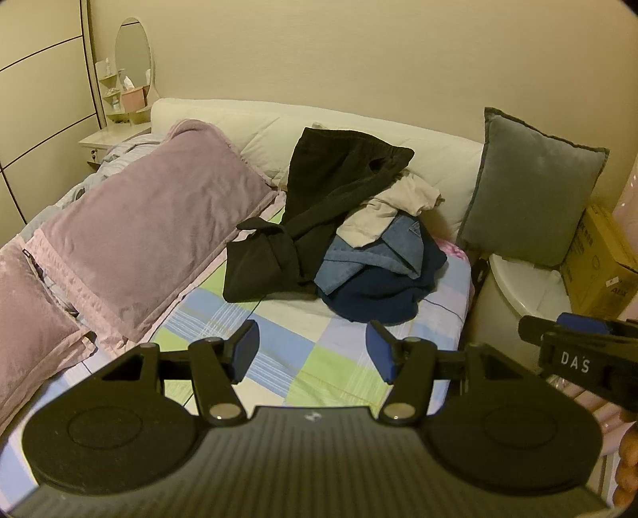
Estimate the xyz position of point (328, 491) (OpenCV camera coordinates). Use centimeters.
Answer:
(0.3, 4.0, 3.9)

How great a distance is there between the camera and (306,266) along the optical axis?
0.659 metres

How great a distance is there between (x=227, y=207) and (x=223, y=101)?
51.3 centimetres

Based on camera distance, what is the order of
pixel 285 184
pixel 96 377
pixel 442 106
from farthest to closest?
pixel 285 184 > pixel 442 106 > pixel 96 377

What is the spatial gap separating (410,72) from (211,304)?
85.1 centimetres

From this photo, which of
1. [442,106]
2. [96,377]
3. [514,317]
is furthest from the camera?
[442,106]

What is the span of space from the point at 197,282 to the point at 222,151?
17.94 inches

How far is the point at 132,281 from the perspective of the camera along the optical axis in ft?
2.026

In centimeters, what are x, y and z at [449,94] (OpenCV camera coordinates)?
(40.8, -48.3, 72.4)

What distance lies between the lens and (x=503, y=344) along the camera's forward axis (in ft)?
2.290

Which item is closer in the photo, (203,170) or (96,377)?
(96,377)

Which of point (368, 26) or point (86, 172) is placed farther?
point (86, 172)

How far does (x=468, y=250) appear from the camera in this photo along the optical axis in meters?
0.807

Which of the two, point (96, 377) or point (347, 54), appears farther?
point (347, 54)

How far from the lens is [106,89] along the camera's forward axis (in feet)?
4.558

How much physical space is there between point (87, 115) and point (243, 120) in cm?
156.4

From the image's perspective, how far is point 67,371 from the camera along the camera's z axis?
0.495 metres

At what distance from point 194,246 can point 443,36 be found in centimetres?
92.3

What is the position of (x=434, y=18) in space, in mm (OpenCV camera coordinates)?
(348, -681, 593)

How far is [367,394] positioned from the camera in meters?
0.511

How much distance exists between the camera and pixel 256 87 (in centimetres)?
96.9

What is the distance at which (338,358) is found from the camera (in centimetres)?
57.2

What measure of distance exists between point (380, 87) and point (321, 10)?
326 mm
